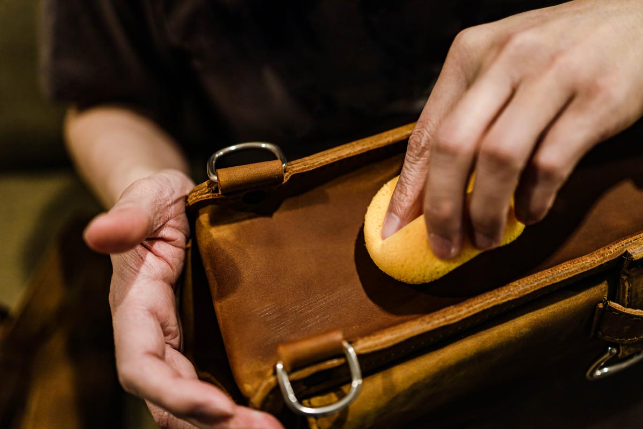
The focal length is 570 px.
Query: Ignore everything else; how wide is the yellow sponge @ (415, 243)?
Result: roughly 0.054m
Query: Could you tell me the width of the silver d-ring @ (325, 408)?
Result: roughly 0.036m
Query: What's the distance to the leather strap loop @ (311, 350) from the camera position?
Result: roughly 0.258m
